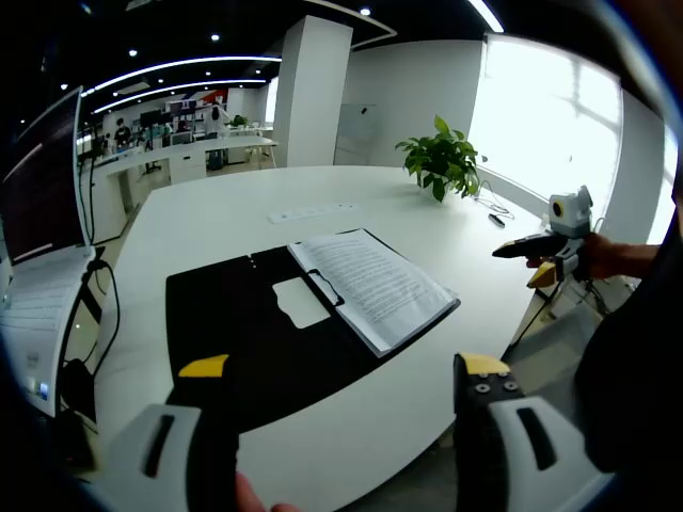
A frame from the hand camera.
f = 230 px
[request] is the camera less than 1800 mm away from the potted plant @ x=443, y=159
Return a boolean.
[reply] true
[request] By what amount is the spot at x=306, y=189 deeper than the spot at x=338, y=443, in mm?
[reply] ~642 mm
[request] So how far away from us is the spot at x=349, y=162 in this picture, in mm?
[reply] ~3547 mm
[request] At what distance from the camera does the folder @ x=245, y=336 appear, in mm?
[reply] ~280 mm
